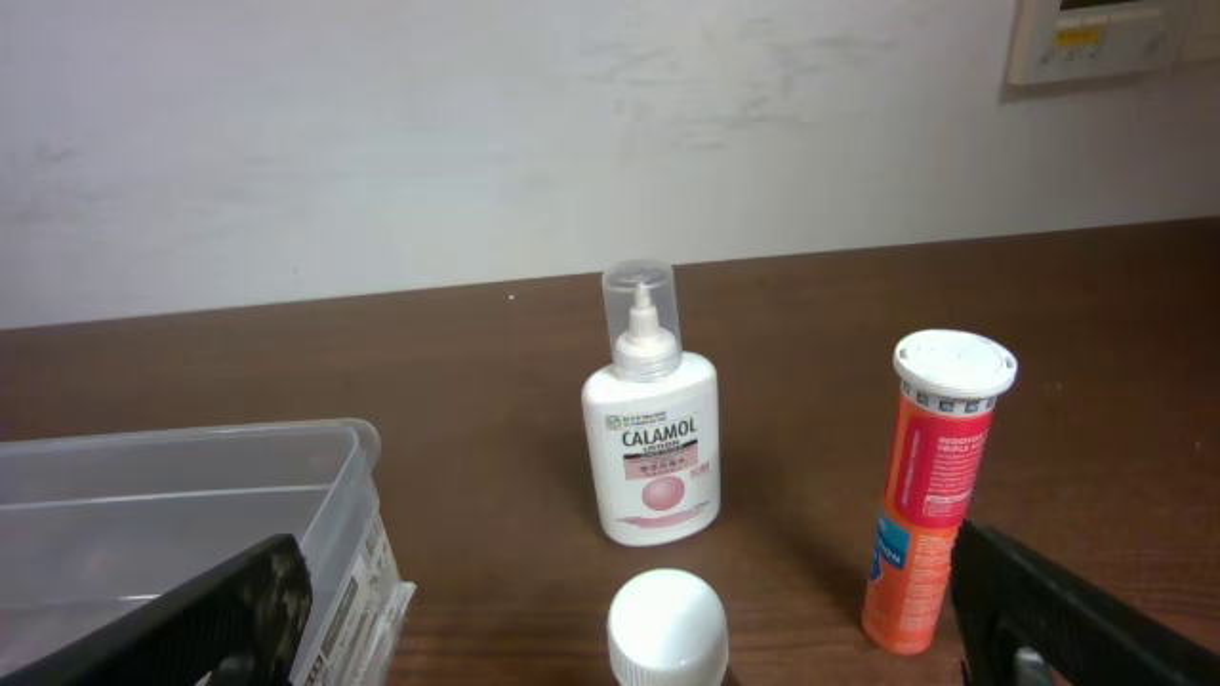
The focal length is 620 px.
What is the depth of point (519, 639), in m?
0.278
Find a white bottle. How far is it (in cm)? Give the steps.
Location: (650, 397)
Edges: (584, 407), (716, 398)
Apparent size = sqrt((716 - 584)^2 + (407 - 398)^2) = 132 px
Actual size ≈ 6.1 cm
Distance = focal length * actual size / apparent size = 620 * 6.1 / 132 = 28.7 cm
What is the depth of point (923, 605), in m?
0.236
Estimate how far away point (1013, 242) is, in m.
0.591
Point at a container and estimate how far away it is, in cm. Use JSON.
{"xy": [955, 368], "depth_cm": 19.0}
